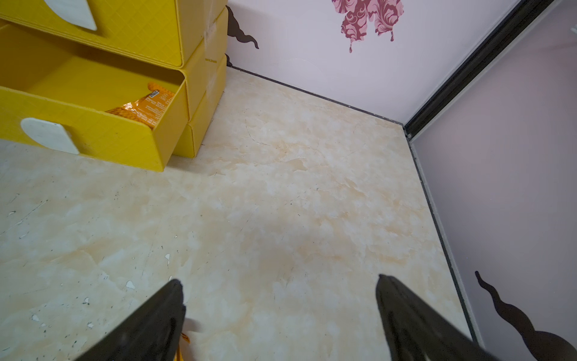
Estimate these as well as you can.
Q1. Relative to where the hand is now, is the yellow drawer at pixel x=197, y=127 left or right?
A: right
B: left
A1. B

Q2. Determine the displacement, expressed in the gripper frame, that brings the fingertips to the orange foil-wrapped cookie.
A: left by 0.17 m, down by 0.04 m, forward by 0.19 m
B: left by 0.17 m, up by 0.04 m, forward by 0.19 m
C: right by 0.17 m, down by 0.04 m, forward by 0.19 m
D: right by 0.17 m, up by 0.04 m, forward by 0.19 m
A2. B

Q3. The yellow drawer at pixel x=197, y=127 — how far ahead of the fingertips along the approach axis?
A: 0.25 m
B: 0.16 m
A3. A

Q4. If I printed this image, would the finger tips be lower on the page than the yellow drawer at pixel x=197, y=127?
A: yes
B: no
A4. A

